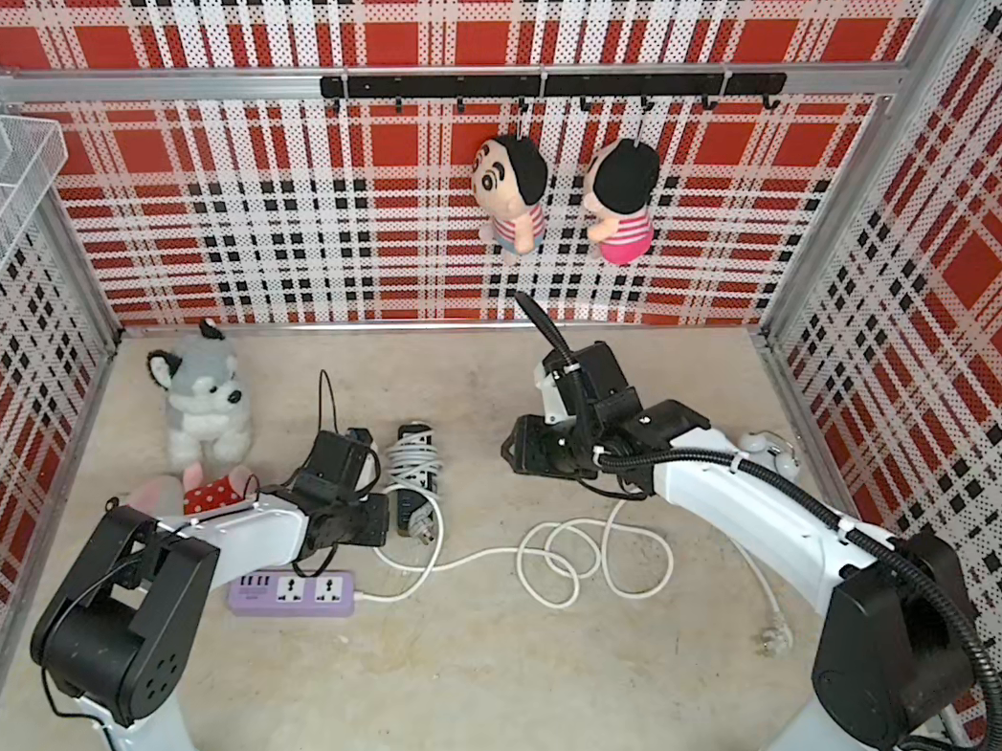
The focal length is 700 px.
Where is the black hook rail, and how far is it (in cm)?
(648, 85), 90.9 cm
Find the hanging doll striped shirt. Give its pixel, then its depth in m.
(509, 173), 0.929 m
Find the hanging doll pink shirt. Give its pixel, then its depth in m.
(617, 210), 0.985 m
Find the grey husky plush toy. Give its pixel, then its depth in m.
(208, 427), 0.997 m
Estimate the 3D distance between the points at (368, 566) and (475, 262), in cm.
54.8
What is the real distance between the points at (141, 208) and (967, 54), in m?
1.13
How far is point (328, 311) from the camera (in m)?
1.28
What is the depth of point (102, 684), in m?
0.47
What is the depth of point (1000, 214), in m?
0.80
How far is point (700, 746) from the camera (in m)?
0.81
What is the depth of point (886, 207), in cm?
99.0
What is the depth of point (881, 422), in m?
1.00
